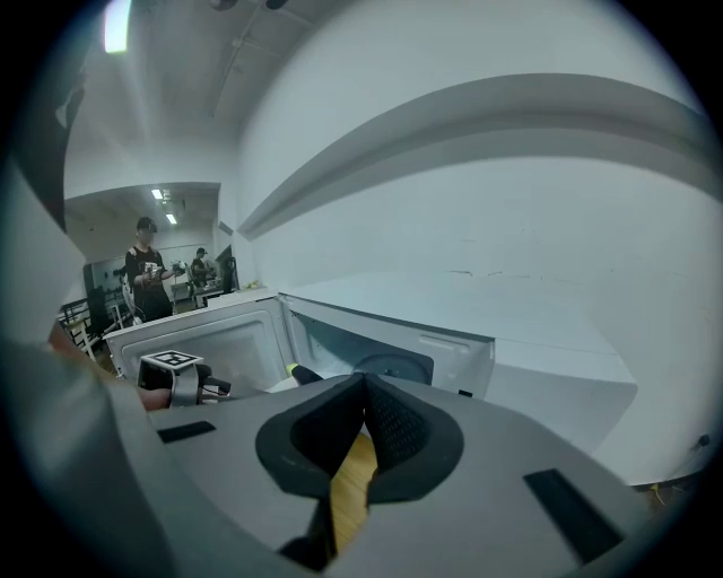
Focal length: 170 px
Depth estimate for the spot at x=351, y=392, please. I need it in mm.
I'd estimate 87 mm.
Is the spot at x=290, y=222 further away from the camera than the spot at x=356, y=303?
yes
What's the distance from my viewpoint to the spot at x=333, y=341? I need it in mm.
443 mm or so.
Now find how far the spot at x=351, y=392 is from the spot at x=417, y=181. I need it in mm.
Around 652 mm, point to point.
